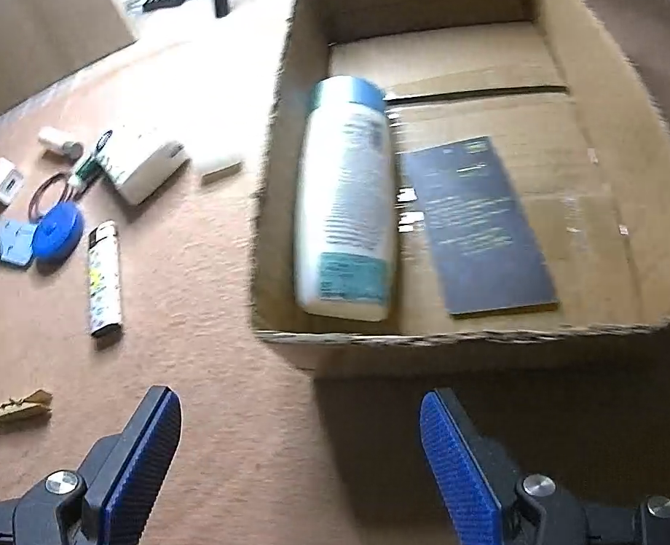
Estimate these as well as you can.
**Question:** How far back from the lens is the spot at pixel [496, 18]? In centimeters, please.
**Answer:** 27.2cm

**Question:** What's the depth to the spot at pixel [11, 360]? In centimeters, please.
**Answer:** 26.2cm

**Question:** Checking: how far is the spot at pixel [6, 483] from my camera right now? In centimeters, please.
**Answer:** 21.7cm

